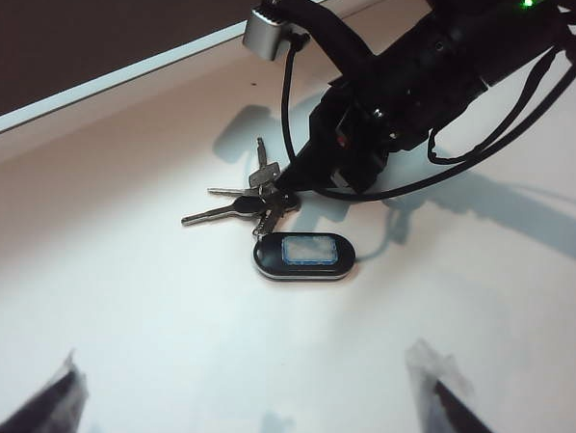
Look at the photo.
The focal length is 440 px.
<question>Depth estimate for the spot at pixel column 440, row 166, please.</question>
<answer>38.0 cm</answer>
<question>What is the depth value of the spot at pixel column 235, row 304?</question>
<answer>28.4 cm</answer>
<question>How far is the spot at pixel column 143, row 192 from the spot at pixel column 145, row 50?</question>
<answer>15.3 cm</answer>
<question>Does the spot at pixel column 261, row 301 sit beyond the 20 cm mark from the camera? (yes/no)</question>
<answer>yes</answer>
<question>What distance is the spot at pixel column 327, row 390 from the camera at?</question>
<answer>25.4 cm</answer>
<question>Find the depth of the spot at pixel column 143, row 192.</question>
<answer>33.7 cm</answer>
